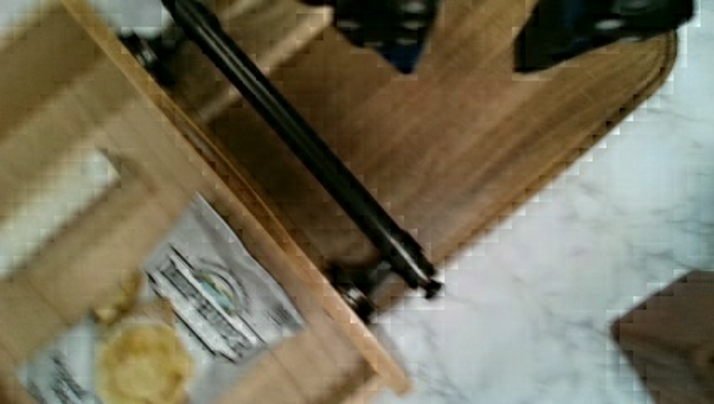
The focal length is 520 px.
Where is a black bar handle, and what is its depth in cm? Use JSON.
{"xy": [394, 243], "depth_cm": 34.9}
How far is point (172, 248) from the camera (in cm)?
38.3
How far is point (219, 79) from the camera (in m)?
0.435
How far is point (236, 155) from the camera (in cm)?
43.0
